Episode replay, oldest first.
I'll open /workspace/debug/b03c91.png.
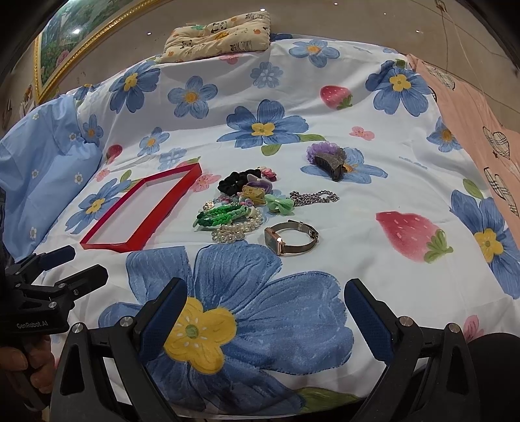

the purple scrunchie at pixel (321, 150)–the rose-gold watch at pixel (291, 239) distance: 25.4 centimetres
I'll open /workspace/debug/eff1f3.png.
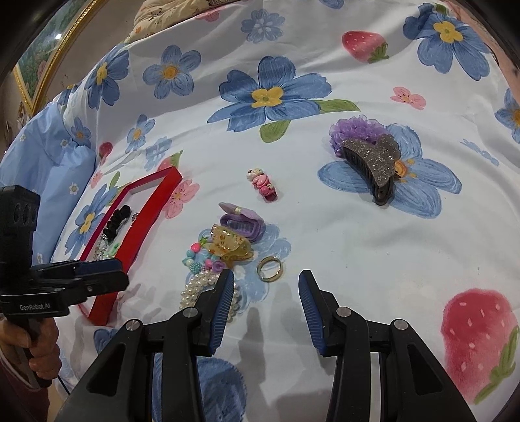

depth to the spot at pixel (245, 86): 41.7 centimetres
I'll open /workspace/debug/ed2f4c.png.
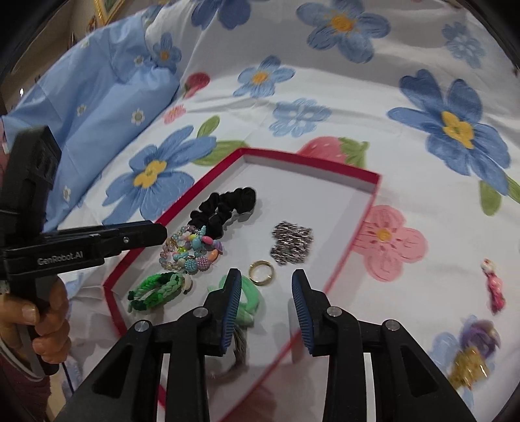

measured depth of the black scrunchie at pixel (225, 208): 21.9 centimetres
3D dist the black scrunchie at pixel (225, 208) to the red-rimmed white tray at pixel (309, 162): 11.6 centimetres
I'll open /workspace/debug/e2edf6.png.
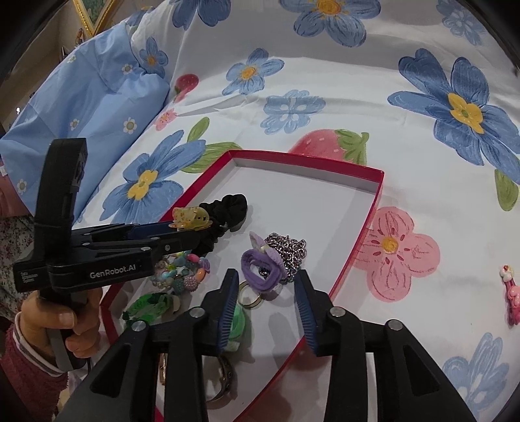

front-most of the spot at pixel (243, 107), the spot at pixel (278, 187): the spot at pixel (278, 187)
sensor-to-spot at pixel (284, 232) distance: 18.4 centimetres
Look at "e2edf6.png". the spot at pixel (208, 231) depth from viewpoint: 19.9 centimetres
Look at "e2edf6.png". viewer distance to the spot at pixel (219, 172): 27.2 centimetres
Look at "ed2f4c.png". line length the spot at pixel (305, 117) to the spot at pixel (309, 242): 24.2 centimetres
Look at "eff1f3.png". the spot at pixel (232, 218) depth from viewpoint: 20.1 centimetres
